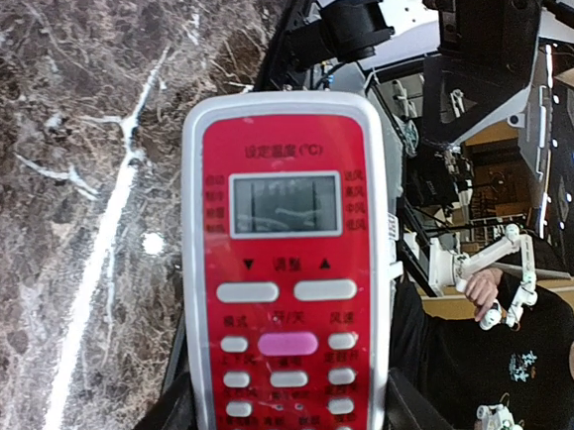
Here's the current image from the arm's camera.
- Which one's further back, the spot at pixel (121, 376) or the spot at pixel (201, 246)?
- the spot at pixel (121, 376)
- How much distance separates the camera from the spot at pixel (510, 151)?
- 392.8 centimetres
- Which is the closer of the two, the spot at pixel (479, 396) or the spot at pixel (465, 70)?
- the spot at pixel (465, 70)
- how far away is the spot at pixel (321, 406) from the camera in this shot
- 7.9 centimetres
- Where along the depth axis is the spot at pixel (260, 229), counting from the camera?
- 8.3 centimetres
